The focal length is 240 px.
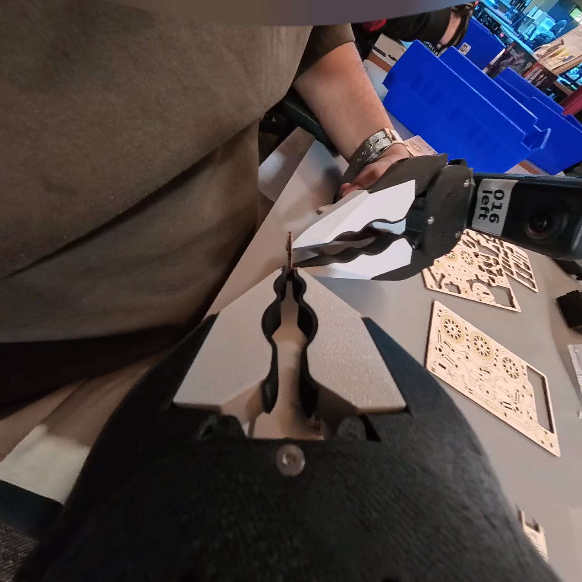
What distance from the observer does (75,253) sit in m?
0.123

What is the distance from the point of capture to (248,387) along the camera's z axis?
0.068 m

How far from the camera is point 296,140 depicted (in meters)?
0.368

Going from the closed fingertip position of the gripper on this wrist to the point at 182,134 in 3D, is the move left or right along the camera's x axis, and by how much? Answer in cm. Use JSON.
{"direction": "left", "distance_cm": 5.6}

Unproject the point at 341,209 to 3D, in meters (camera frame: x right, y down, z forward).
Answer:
(0.033, -0.054, 0.161)

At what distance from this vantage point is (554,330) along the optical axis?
35.1 centimetres

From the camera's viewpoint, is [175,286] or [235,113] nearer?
[235,113]

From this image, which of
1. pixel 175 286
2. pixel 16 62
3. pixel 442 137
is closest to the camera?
pixel 16 62

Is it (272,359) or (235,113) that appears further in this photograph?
(235,113)

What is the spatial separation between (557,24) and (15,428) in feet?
22.504

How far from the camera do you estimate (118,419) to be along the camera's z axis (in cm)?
6.0

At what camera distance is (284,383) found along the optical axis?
0.591 ft

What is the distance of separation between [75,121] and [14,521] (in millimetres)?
310

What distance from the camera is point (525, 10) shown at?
387.6 cm

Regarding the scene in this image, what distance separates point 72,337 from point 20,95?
122mm

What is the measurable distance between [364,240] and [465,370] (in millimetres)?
173

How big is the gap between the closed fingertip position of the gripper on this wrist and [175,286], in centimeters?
8.6

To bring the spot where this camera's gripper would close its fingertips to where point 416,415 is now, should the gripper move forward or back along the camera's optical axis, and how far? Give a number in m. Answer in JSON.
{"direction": "back", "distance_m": 0.091}

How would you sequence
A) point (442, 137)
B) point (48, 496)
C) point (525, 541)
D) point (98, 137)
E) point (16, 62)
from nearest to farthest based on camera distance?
1. point (525, 541)
2. point (16, 62)
3. point (98, 137)
4. point (48, 496)
5. point (442, 137)

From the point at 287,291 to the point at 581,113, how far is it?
182.4 centimetres

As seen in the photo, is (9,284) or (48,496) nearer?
(9,284)

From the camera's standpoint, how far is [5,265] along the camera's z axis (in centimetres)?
9.8

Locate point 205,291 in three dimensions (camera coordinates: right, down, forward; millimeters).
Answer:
(-67, 0, 193)

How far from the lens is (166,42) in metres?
0.101

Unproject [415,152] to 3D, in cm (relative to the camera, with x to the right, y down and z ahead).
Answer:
(22.6, -25.1, 44.3)

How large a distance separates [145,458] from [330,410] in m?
0.046

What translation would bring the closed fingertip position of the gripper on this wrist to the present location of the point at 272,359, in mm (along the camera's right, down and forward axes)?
(-6, 36, -76)
